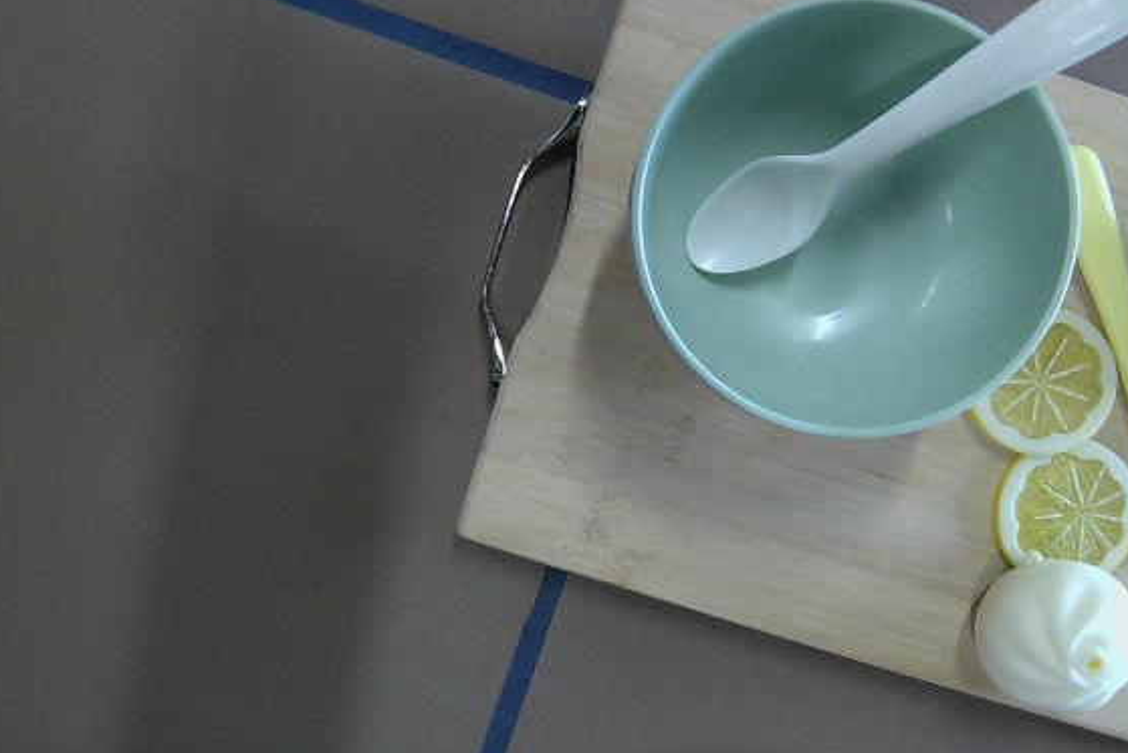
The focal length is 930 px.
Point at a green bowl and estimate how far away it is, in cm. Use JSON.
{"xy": [927, 285], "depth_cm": 32.8}
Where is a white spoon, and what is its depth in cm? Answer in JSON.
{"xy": [765, 210], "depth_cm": 32.2}
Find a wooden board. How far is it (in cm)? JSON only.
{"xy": [622, 477], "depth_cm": 36.1}
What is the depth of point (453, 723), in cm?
37.2
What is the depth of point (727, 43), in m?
0.28
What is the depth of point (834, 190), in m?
0.31
